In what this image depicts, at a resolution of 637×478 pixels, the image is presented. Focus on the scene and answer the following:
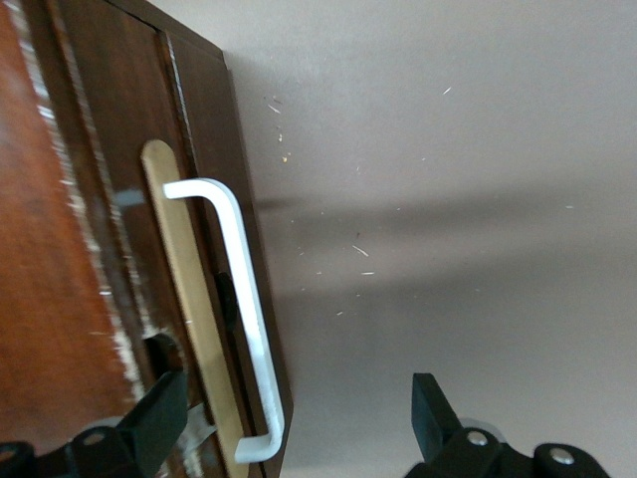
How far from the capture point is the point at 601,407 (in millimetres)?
375

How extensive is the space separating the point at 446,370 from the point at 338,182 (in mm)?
212

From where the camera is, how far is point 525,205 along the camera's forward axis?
32.8 centimetres

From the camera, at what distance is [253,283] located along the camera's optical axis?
20.4 cm

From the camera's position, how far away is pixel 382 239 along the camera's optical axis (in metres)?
0.35

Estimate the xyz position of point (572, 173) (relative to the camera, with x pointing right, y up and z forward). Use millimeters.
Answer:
(209, 58, 318)

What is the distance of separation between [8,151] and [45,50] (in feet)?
0.12

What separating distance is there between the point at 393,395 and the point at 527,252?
0.621 ft

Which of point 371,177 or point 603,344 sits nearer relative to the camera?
point 371,177

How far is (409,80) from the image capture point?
1.010 ft

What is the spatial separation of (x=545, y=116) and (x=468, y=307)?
0.17 metres

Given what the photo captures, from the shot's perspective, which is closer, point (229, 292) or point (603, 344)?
point (229, 292)

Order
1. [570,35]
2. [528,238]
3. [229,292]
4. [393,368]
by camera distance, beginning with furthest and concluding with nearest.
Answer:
[393,368] → [528,238] → [570,35] → [229,292]

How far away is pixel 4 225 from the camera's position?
0.14m

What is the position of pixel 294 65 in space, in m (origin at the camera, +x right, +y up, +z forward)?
(-0.022, 0.144, 0.311)

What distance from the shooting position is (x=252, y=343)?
0.21 meters

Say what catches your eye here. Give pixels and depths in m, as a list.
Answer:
- white U-shaped bar handle (244,319): 0.202 m

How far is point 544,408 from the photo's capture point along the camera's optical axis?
38.1 cm
